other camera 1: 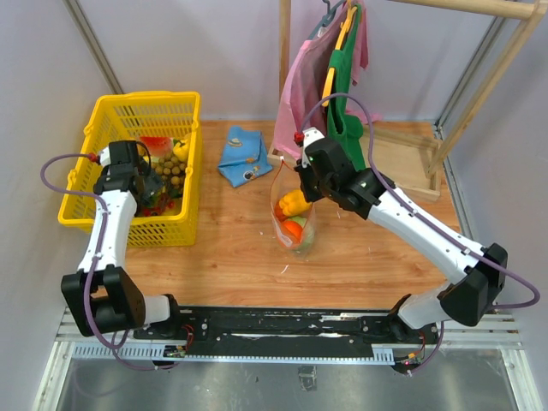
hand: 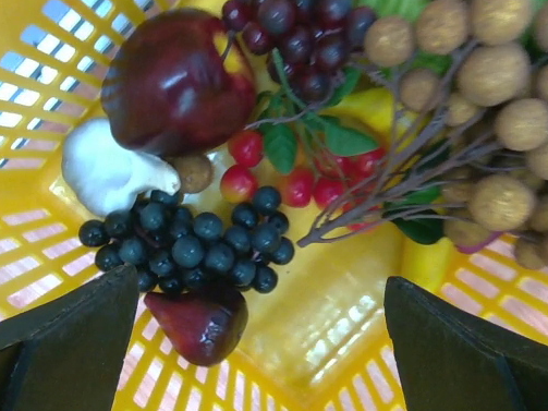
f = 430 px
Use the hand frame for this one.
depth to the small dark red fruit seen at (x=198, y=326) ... 23.5 cm
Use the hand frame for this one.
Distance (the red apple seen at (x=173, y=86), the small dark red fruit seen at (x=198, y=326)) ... 12.9 cm
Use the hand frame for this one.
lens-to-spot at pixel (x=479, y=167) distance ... 21.8 cm
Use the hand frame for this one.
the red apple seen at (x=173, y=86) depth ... 21.7 cm
